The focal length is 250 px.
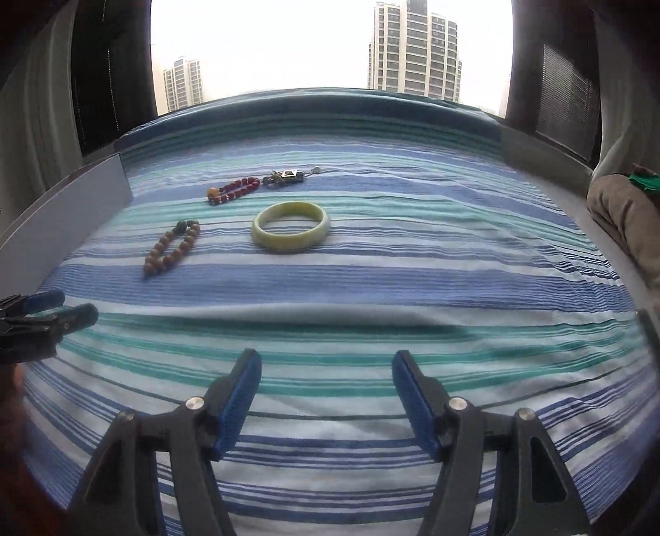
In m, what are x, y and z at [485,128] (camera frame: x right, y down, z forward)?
(0.452, -0.443, 0.515)

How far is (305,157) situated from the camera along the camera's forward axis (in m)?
0.431

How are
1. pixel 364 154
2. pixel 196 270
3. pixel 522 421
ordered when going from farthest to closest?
pixel 364 154
pixel 196 270
pixel 522 421

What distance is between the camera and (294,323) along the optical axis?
165 mm

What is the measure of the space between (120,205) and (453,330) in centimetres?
52.1

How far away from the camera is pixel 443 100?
562mm

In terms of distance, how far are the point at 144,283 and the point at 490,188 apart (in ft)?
1.732

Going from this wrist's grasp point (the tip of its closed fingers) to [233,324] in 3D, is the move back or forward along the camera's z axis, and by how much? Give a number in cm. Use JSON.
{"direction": "forward", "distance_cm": 3.5}

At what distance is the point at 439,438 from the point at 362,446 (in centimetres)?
6.1

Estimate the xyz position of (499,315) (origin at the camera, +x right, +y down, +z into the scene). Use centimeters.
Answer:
(13.6, 2.5, 16.6)

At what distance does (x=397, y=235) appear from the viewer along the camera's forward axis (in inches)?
9.45

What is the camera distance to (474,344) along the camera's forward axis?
0.490 feet

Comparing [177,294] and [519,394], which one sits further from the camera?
[177,294]

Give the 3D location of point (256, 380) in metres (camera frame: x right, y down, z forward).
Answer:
(-0.032, 0.043, 0.105)

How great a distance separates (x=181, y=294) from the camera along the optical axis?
0.186m

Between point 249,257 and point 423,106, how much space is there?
623 millimetres

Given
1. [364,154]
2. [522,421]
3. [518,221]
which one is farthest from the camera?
[364,154]

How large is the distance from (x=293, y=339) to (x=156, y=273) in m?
0.158

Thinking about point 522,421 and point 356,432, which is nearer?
point 522,421

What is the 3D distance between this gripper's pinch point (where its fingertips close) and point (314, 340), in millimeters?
30

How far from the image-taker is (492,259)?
0.216 metres

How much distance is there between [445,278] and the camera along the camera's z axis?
19.7 centimetres

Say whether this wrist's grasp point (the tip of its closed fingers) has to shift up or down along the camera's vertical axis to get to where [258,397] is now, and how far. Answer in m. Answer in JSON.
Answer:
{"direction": "down", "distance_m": 0.027}

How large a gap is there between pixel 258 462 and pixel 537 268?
1.007 feet

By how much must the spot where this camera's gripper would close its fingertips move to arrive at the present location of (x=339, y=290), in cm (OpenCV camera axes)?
(0.9, -3.1, 5.9)

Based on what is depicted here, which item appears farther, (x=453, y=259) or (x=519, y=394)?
(x=453, y=259)

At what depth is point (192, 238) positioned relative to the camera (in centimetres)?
23.8
